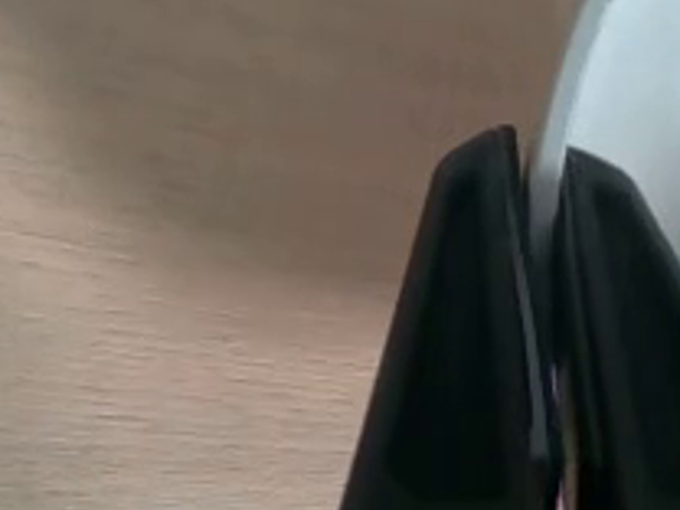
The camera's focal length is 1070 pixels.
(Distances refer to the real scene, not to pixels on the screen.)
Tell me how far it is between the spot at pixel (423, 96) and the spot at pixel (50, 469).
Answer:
Approx. 9.0 cm
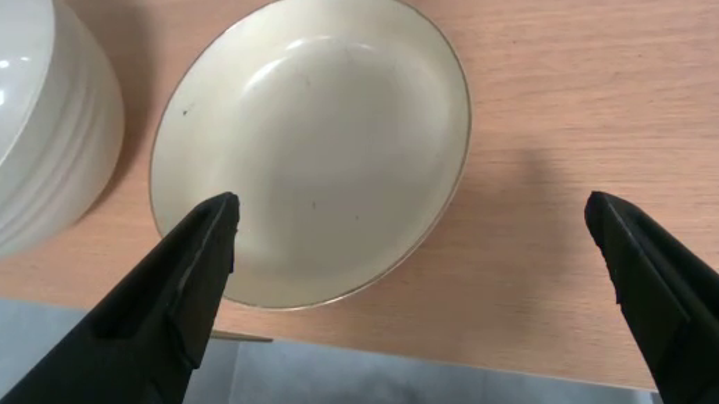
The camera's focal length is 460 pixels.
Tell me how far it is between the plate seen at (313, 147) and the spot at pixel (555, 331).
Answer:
Approx. 14.7 cm
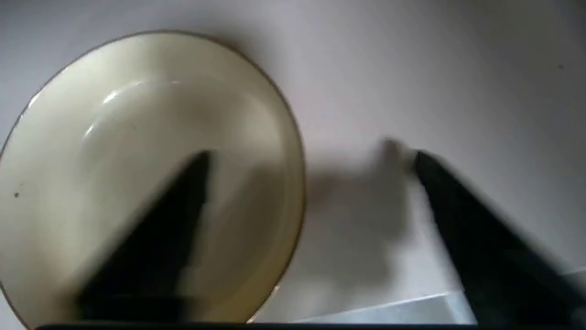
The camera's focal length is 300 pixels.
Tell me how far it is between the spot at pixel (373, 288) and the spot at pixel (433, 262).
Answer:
Approx. 3.1 cm
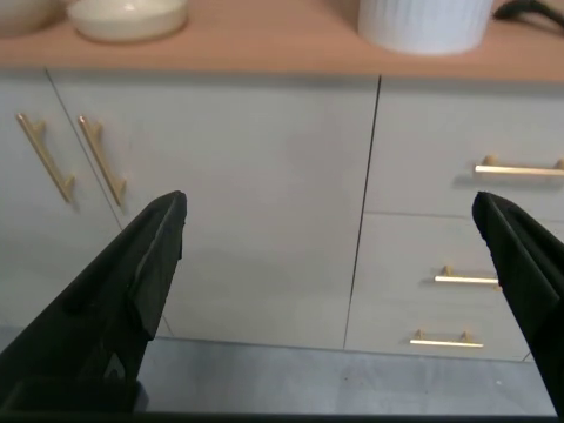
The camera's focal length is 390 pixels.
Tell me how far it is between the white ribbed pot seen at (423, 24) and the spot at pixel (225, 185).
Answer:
Approx. 29.9 cm
